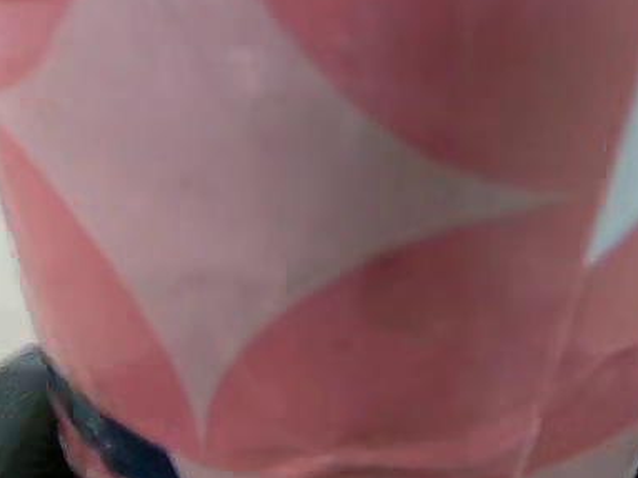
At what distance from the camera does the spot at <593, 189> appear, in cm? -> 5.6 cm
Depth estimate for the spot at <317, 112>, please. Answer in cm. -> 4.9 cm
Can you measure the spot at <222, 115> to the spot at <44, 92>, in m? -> 0.016 m
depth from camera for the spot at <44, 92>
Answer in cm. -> 5.3 cm
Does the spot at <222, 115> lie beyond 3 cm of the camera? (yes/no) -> yes
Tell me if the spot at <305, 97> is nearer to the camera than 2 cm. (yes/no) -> no
